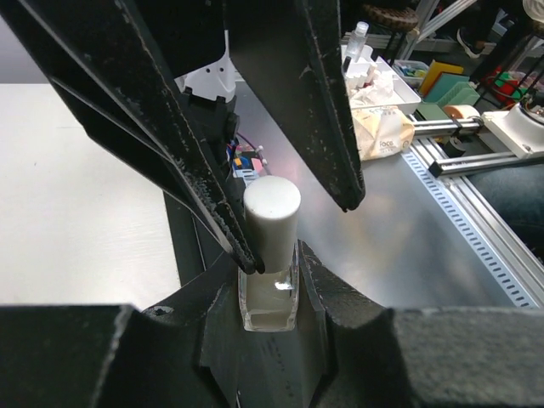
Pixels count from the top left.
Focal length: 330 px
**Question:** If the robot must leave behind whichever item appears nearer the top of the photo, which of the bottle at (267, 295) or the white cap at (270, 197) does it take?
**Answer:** the bottle

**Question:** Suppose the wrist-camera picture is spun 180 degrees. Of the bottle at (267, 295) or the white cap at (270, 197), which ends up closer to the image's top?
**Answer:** the bottle

